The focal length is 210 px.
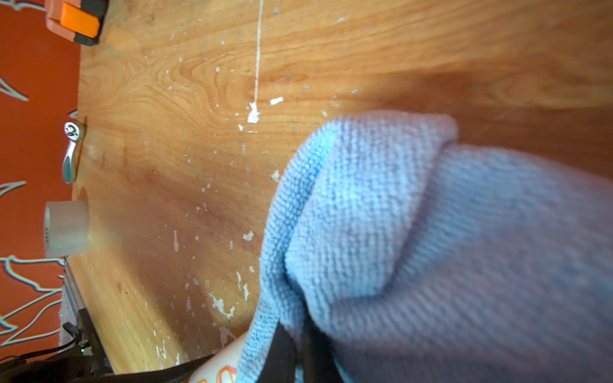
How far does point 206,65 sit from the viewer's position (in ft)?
0.585

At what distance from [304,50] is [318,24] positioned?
14 millimetres

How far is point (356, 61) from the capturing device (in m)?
0.104

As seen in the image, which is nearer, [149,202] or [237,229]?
[237,229]

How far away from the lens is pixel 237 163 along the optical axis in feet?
0.504

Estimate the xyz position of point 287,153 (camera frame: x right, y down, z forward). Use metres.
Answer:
(-0.007, -0.019, 0.127)

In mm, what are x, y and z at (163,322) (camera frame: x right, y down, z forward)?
(-137, 128, 216)

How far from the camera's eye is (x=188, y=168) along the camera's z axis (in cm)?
19.3

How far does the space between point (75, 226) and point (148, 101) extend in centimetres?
30.7

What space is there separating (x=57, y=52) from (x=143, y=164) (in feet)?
1.479

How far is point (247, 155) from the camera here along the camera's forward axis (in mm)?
147

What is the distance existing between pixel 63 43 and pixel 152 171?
479 millimetres

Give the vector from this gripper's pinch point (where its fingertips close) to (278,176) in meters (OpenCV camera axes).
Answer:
(-0.013, -0.056, 0.036)

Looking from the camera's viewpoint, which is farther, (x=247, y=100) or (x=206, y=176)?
(x=206, y=176)

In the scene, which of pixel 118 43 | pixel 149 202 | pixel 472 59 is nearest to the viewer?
pixel 472 59

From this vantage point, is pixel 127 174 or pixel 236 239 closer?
pixel 236 239

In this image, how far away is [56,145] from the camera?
47.9 cm

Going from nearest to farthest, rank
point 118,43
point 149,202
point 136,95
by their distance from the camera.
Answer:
point 149,202, point 136,95, point 118,43

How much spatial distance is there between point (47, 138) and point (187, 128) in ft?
1.732

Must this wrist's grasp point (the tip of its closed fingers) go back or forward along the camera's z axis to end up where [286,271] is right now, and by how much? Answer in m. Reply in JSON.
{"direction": "back", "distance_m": 0.017}

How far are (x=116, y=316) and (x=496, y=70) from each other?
445 mm

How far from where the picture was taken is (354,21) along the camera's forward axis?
105 millimetres

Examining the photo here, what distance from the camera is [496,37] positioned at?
7.5 centimetres

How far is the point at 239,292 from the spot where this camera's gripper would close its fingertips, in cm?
7.2

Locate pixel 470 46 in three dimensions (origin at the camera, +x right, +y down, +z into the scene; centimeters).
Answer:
(6.3, -4.8, 7.9)

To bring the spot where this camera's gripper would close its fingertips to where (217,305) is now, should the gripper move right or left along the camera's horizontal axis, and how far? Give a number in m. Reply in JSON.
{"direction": "left", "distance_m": 0.064}

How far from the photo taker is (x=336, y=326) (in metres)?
0.067
